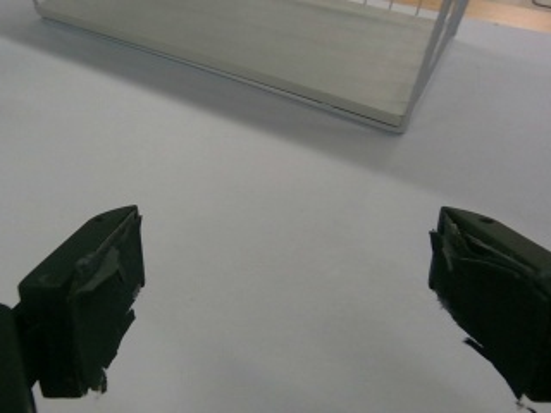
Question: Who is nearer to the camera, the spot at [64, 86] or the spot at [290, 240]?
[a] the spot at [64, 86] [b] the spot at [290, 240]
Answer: [b] the spot at [290, 240]

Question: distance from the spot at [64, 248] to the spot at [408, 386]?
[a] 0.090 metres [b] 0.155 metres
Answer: [b] 0.155 metres

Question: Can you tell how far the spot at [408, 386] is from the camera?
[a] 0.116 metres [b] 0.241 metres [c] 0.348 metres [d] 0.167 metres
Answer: [d] 0.167 metres

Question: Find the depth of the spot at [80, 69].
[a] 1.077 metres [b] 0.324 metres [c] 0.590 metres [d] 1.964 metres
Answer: [b] 0.324 metres

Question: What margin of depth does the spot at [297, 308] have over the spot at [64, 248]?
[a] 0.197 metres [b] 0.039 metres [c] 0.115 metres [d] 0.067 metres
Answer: [c] 0.115 metres

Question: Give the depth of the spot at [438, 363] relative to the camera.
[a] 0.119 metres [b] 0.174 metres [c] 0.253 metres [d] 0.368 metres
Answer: [b] 0.174 metres

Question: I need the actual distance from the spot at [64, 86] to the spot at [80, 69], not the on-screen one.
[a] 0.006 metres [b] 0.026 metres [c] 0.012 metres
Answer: [b] 0.026 metres

